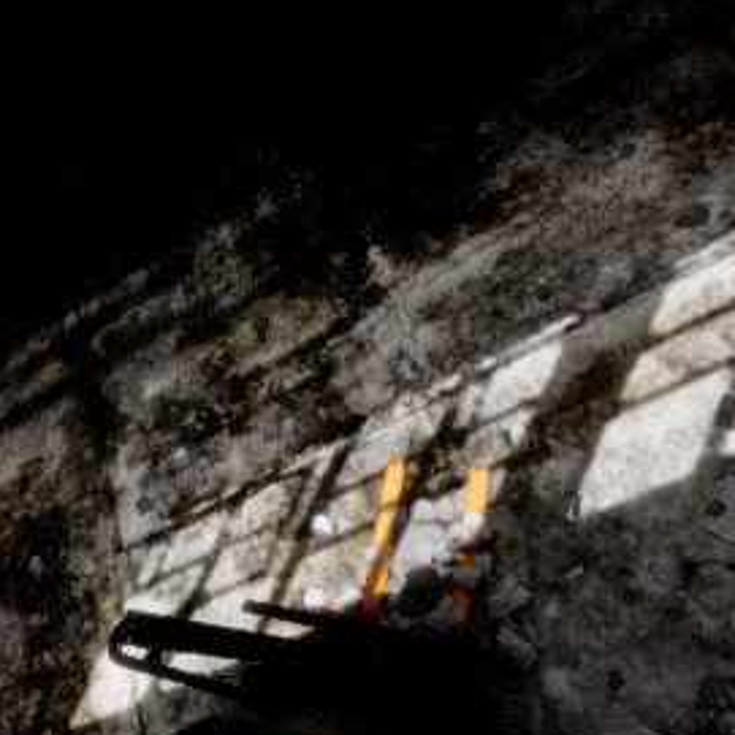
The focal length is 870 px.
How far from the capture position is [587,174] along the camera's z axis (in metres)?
6.12

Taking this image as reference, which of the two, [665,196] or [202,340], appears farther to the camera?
[202,340]

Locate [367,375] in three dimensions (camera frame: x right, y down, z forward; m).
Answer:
(-0.03, 0.07, 6.33)

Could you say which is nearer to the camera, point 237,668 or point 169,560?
point 237,668

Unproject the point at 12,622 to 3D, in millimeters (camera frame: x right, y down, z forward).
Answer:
(-3037, 2176, 7020)

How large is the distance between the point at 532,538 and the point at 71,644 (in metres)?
3.77

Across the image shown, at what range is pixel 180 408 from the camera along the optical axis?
7.00m

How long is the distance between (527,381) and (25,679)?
4630mm

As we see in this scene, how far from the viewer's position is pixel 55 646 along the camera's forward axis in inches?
265

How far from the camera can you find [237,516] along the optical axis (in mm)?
6390

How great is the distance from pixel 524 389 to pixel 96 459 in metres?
3.69

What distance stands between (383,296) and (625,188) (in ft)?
5.80

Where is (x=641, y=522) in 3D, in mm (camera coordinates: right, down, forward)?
(1531, 892, 5202)

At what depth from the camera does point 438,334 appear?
6.20 m

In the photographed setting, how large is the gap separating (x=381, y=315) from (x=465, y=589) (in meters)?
2.08

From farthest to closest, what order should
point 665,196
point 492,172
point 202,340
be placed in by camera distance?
point 202,340 → point 492,172 → point 665,196

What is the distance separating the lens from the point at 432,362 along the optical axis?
20.1 ft

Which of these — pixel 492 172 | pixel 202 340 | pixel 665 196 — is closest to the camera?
pixel 665 196

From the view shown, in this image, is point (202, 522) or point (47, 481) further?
point (47, 481)

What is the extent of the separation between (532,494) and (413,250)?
2.05 metres

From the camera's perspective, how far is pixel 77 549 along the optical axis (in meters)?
6.98

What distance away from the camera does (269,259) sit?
712 cm

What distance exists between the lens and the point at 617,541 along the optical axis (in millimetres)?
5218
